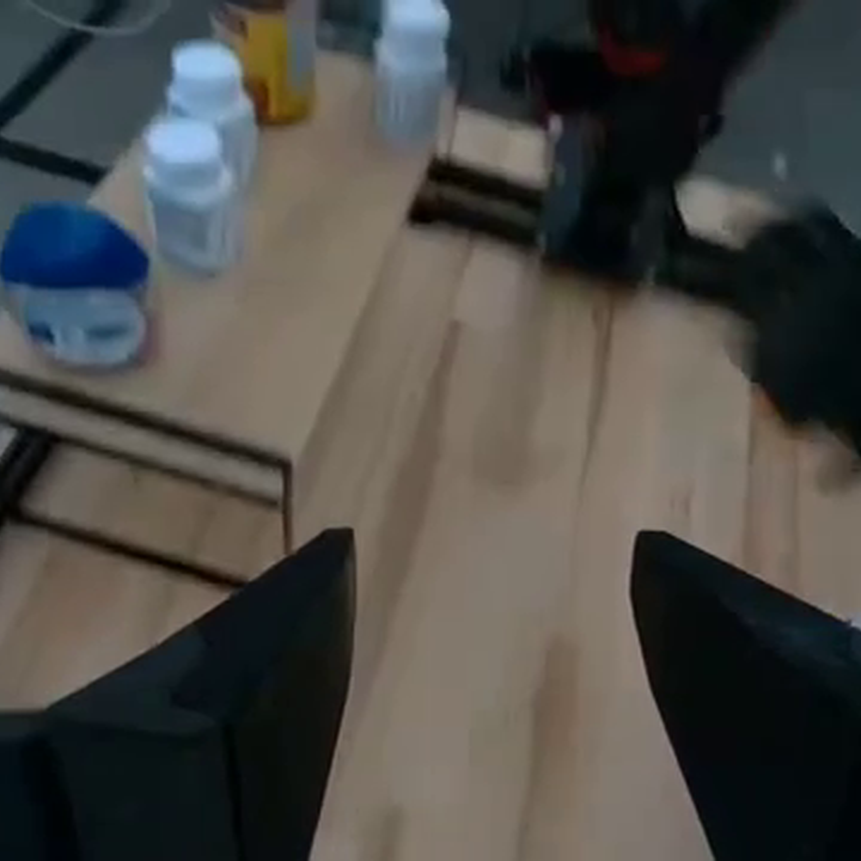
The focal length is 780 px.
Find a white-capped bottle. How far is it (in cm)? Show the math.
Position in the image: (187, 180)
Edges: (184, 118), (201, 273)
Apparent size = √((201 − 184)² + (273 − 118)²) = 156 px
Real size ≈ 8.9 cm
Depth = focal length × real size / apparent size = 780 × 8.9 / 156 = 44.5 cm
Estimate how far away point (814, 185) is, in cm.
238.0
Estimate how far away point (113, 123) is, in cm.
207.2
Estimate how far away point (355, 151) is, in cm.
56.9
